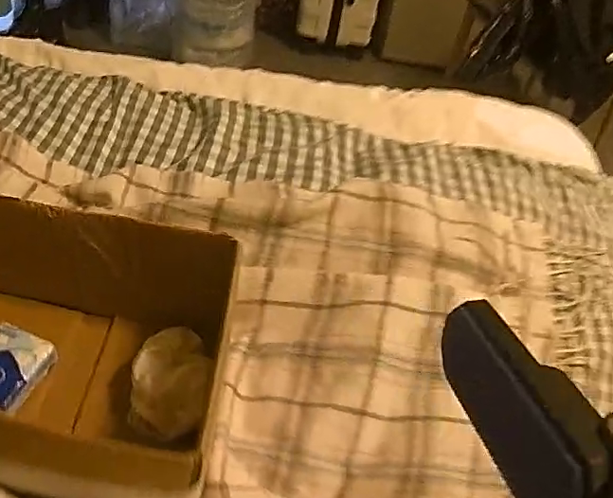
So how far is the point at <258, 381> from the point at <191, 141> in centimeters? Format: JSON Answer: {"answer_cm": 29.4}
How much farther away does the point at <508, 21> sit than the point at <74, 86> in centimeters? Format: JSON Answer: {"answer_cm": 73.9}
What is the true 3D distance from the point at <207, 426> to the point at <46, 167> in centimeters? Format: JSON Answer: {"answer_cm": 35.9}
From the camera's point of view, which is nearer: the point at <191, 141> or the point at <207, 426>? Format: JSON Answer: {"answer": "point at <207, 426>"}
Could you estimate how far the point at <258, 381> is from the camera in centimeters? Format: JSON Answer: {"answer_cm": 45.6}
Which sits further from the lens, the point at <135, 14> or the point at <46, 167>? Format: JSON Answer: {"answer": "point at <135, 14>"}
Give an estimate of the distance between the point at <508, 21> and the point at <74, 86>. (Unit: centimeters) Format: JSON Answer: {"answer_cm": 115.6}
